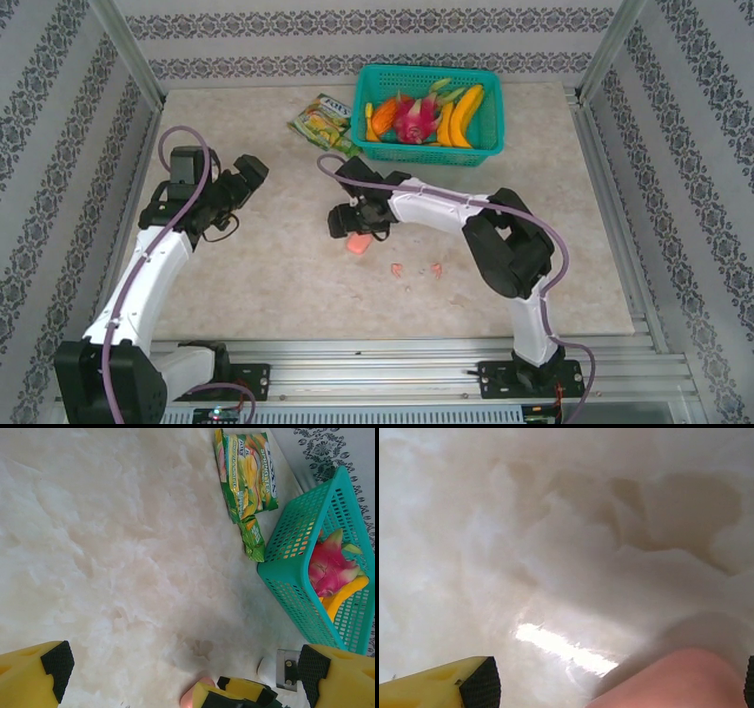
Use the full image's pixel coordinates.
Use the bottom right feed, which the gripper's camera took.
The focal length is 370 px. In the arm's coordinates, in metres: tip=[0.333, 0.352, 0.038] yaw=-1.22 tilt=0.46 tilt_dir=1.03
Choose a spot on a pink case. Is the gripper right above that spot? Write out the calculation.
Pink case: pixel (662, 705)
Going straight down, the gripper lands at: (648, 636)
Offset right in the image ≈ 0.007 m
Offset up in the image ≈ -0.014 m
Image right, in the arm's axes = (cos(yaw), sin(yaw)) = (cos(-1.22), sin(-1.22)) = (0.344, -0.939)
Image up, in the arm's axes = (-sin(yaw), cos(yaw)) = (0.939, 0.344)
Move = offset right × image right + offset up × image up = 0.007 × (0.344, -0.939) + (-0.014) × (0.939, 0.344) = (-0.011, -0.011) m
Target = tip + move = (0.333, 0.352) + (-0.011, -0.011) = (0.322, 0.341) m
Distance to move = √((-0.011)² + (-0.011)²) = 0.016 m
Lined up (within 0.02 m)? 0.016 < 0.02, so yes
